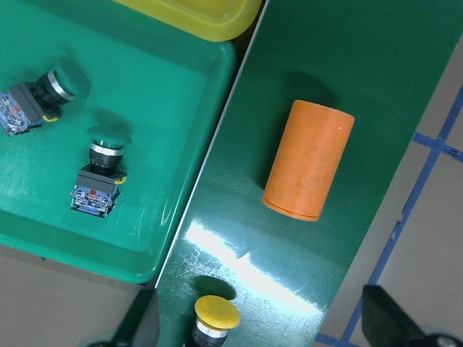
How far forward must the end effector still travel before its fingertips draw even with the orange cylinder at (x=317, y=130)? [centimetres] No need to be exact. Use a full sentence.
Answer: In the pointing direction, the distance still to close between the jaws and the orange cylinder is 8cm.
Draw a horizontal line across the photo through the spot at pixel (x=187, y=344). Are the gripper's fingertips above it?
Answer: Yes.
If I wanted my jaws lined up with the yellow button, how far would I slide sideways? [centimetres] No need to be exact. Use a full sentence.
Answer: To line the gripper up with the yellow button, it needs to move 3cm to the left.
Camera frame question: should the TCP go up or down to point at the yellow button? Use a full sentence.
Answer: Judging by the wrist camera, the tool tip reaches alignment with the yellow button by moving down.
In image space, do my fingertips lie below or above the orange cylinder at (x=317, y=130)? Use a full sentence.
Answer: In the photo, the fingertips are below the orange cylinder at (x=317, y=130).
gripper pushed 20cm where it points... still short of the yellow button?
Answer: No.
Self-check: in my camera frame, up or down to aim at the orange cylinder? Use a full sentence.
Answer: To be aimed dead at the orange cylinder, I should move in my camera view up.
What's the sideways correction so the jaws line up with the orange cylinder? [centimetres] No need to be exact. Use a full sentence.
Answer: Relative to the jaws, the side-to-side position of the orange cylinder is 5cm to the right.
